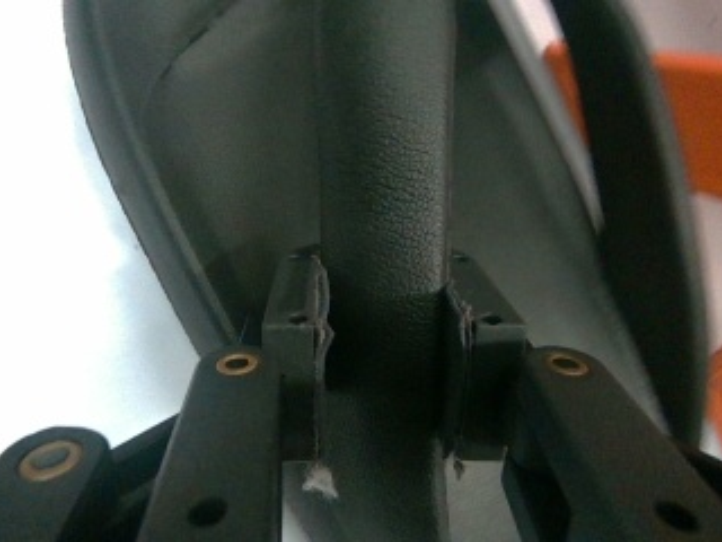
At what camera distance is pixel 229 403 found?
0.062 metres

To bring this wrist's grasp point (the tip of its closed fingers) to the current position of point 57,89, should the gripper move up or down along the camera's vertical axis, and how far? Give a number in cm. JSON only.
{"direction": "up", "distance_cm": 5.8}

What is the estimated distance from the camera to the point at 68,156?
0.129 m

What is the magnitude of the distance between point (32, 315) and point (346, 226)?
0.093 meters

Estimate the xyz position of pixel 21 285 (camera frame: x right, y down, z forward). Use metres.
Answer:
(-0.089, 0.004, 0.122)

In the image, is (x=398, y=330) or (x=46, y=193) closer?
(x=398, y=330)

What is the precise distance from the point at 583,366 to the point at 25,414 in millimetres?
129

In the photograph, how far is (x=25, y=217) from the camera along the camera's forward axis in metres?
0.124

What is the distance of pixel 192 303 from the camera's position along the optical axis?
0.312ft

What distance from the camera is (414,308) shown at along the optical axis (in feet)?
0.276

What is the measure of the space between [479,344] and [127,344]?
0.315ft

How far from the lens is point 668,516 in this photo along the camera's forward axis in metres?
0.050

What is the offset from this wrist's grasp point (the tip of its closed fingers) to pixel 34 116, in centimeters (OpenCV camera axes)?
(-9.1, -5.0, 1.4)

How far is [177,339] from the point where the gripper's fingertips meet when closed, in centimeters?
5.6

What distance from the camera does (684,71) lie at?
12.0 cm

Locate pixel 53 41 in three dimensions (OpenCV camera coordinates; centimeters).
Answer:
(-8.6, -6.4, 13.1)

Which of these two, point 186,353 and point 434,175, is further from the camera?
point 186,353

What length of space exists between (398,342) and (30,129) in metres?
0.117

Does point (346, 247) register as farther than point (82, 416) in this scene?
No

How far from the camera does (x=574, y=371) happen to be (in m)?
0.072

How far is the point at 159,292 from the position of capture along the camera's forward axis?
13.1cm

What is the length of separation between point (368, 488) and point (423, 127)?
0.063 meters

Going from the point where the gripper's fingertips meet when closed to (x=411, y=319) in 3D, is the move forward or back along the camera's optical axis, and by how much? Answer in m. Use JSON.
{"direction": "back", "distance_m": 0.030}

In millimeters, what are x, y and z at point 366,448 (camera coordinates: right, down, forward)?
(1, 31, 86)
